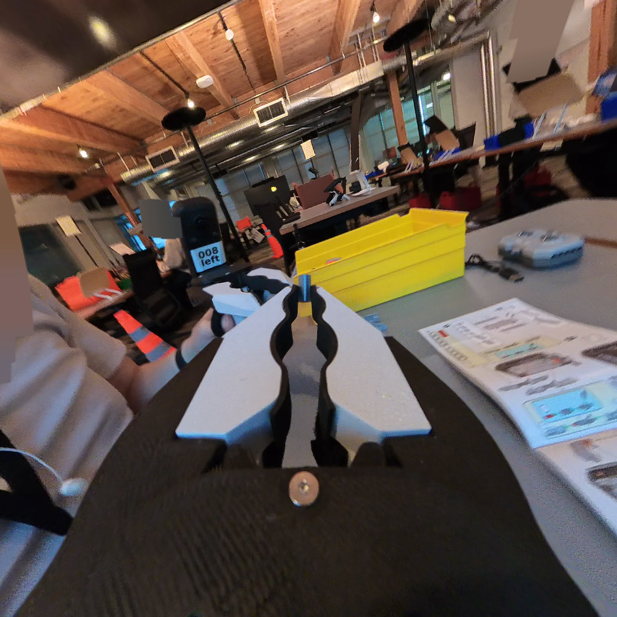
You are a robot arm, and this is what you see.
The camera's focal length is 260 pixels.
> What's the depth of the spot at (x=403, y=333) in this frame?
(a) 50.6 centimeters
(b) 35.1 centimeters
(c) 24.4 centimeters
(b)
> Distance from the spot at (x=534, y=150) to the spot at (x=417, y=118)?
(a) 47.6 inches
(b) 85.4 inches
(a)
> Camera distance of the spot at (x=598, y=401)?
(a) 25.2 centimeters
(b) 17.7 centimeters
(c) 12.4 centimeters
(b)
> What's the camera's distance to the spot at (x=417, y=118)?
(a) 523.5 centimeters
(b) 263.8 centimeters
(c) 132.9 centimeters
(b)
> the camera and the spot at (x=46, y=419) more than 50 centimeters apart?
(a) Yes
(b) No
(b)
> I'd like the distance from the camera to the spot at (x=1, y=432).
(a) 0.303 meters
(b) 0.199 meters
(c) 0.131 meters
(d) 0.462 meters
(b)
